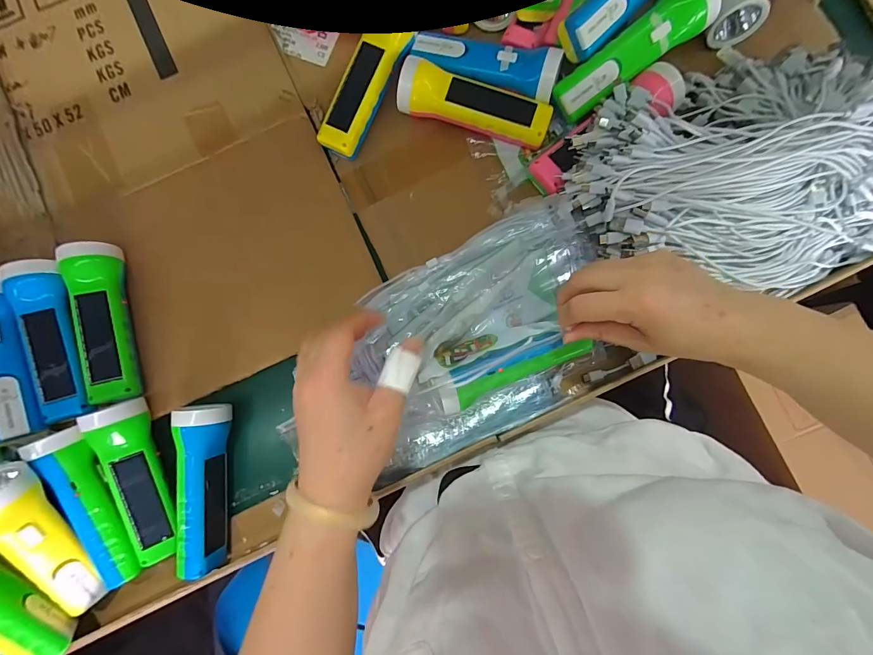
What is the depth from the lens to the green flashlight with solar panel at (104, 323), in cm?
40.3
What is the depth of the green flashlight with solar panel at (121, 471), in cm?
38.6
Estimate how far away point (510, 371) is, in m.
0.324
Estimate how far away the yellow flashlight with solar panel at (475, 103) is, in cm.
41.2
